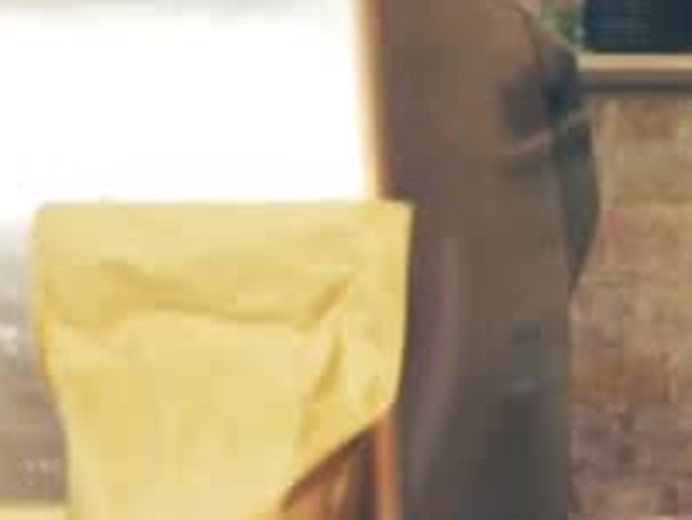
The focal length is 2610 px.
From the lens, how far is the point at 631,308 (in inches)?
144

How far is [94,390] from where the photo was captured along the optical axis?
3.47 feet

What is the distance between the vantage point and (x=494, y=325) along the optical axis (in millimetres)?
1280

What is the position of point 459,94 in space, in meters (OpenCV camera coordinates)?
(0.05, -0.08, 1.24)

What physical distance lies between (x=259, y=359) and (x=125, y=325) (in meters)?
0.07

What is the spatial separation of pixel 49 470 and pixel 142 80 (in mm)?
182

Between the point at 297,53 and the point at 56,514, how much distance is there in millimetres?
228

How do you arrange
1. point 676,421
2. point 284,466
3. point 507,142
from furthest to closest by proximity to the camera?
point 676,421
point 507,142
point 284,466

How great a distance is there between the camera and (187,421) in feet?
3.38

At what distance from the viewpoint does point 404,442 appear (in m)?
1.14

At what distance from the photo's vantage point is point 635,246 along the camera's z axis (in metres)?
3.65

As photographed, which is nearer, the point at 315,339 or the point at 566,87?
the point at 315,339

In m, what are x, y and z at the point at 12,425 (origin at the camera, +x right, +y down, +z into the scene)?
(-0.15, 0.08, 1.20)

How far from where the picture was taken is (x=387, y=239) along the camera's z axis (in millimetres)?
1027

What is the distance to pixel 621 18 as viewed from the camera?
3443 mm

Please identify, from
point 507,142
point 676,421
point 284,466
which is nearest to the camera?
point 284,466

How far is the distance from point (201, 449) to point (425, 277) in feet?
0.69

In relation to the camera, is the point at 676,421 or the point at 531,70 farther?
the point at 676,421

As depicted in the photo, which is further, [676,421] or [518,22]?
[676,421]

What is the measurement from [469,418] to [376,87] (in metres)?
0.18

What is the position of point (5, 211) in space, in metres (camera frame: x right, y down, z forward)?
(-0.15, -0.02, 1.22)

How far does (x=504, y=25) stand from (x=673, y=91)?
7.69 feet

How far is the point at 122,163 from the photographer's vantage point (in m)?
1.19
